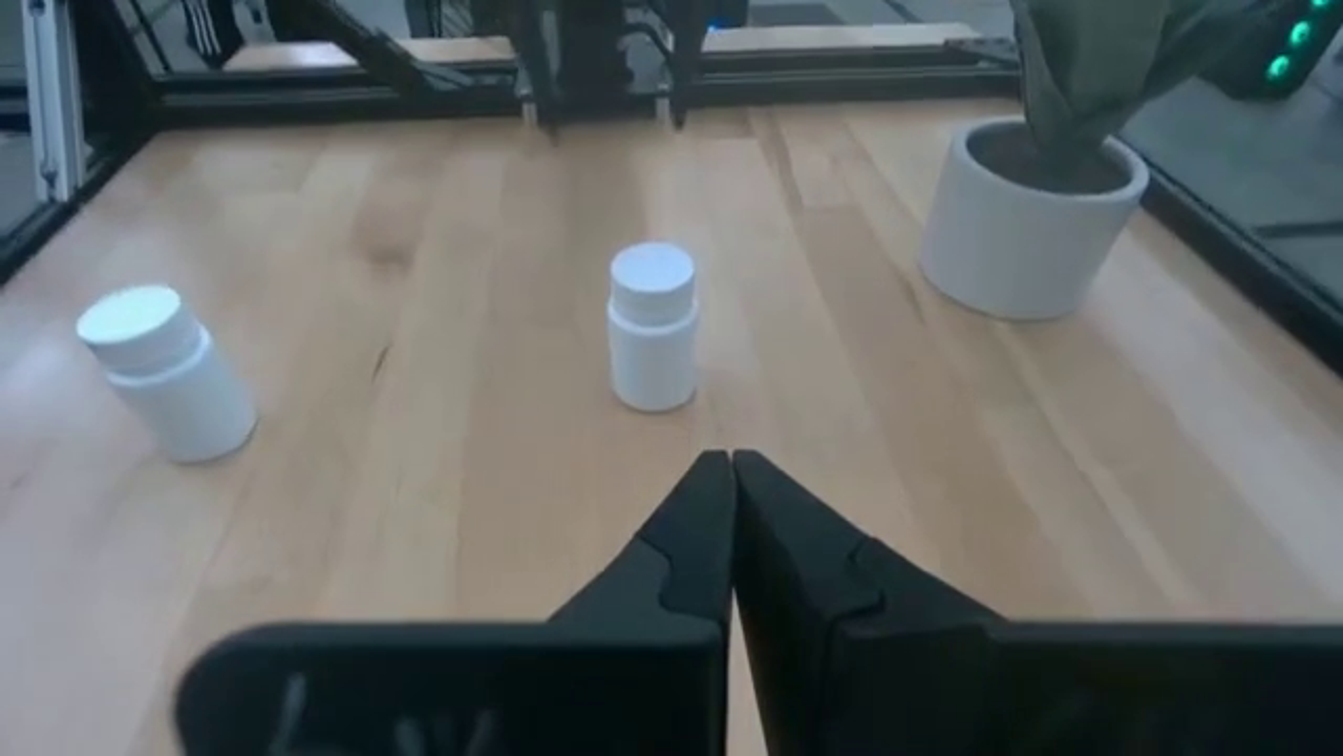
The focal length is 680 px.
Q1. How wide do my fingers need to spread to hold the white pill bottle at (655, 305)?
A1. 3.7 cm

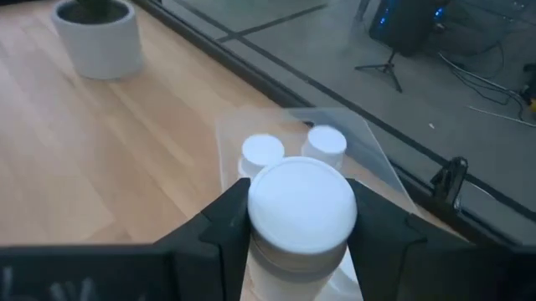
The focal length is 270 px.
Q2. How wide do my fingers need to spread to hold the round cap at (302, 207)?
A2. 3.4 cm

